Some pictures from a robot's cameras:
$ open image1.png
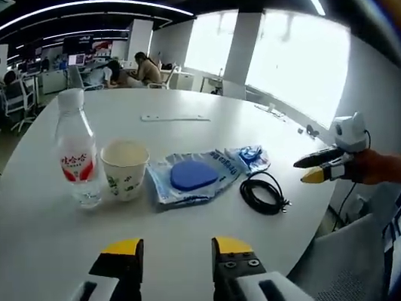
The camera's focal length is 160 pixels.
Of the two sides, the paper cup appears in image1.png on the left.
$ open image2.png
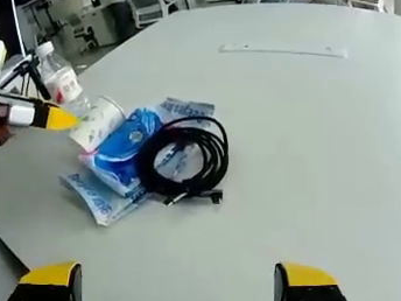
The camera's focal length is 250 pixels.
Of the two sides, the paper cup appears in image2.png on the left.
